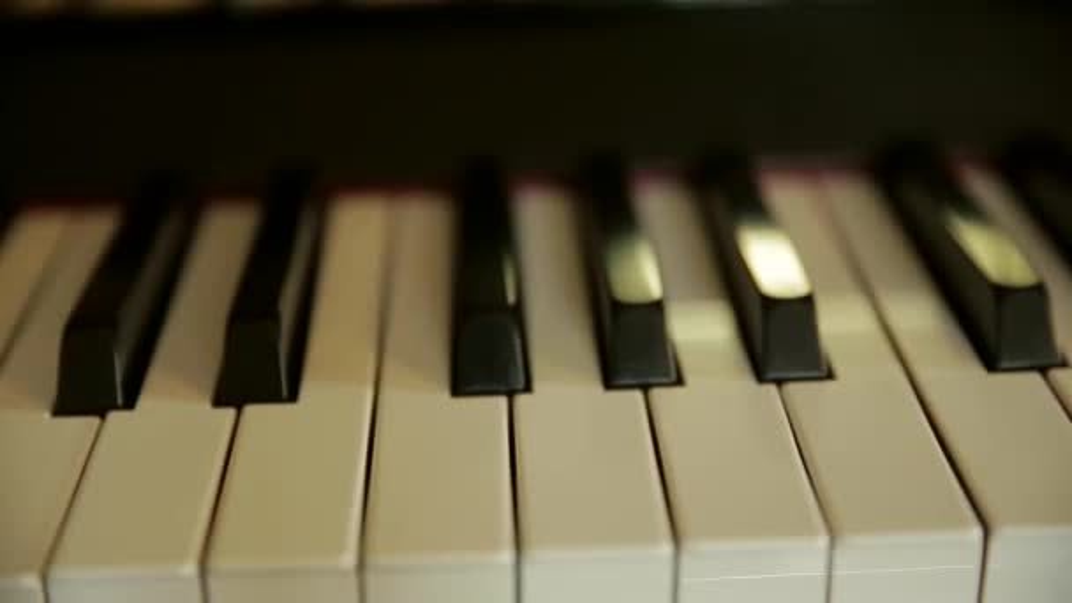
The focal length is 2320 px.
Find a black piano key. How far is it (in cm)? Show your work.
Position in the image: (487, 290)
Edge pixels: (482, 159), (491, 394)
Size in pixels = sqrt((491 - 482)^2 + (394 - 159)^2) = 235 px
Physical size: about 4.7 cm
Distance from the camera = focal length * physical size / size in pixels = 2320 * 4.7 / 235 = 46.4 cm
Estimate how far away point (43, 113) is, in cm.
50.9
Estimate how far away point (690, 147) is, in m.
0.522
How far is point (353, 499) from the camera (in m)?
0.420
